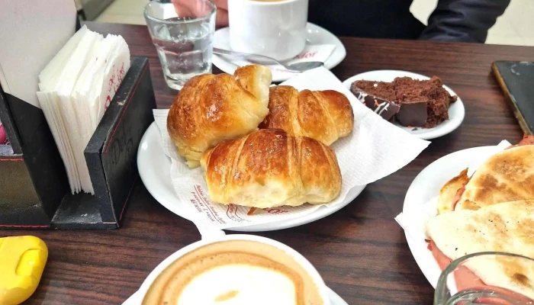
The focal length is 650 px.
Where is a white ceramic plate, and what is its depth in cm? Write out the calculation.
Position in the image: (169, 199)
Endpoints: (137, 165), (336, 211)
Span in the image = √((336 - 137)² + (211 - 165)²) = 204 px
Actual span ≈ 16.2 cm
Distance = focal length · actual span / span in the image = 650 · 16.2 / 204 = 51.6 cm
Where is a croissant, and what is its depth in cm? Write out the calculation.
Position in the image: (271, 170)
Endpoints: (202, 168), (339, 171)
Span in the image = √((339 - 202)² + (171 - 168)²) = 137 px
Actual span ≈ 10.4 cm
Distance = focal length · actual span / span in the image = 650 · 10.4 / 137 = 49.3 cm
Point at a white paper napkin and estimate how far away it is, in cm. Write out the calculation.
Position in the image: (351, 152)
Endpoints: (177, 194), (426, 141)
Span in the image = √((426 - 177)² + (194 - 141)²) = 255 px
Actual span ≈ 21.0 cm
Distance = focal length · actual span / span in the image = 650 · 21.0 / 255 = 53.5 cm
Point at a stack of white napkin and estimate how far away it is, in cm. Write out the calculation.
Position in the image: (82, 95)
Endpoints: (72, 193), (94, 33)
Span in the image = √((94 - 72)² + (193 - 33)²) = 162 px
Actual span ≈ 12.0 cm
Distance = focal length · actual span / span in the image = 650 · 12.0 / 162 = 48.1 cm
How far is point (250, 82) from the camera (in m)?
0.547
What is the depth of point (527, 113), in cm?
61.4
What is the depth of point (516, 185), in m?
0.471
